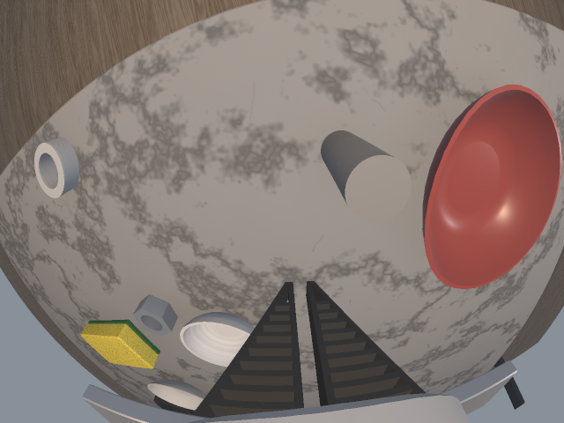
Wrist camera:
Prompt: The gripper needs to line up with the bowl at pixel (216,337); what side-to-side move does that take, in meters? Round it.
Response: That's 0.08 meters to the left.

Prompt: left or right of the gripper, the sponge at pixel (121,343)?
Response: Looks like left.

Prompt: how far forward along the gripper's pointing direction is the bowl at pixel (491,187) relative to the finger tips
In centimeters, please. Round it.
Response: Approximately 4 centimeters.

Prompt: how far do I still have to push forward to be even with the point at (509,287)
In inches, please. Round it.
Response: About 2 inches, forward only.

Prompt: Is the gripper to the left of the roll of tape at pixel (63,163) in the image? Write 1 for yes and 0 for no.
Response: 0

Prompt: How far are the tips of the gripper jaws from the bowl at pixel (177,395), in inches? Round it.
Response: approx 17 inches

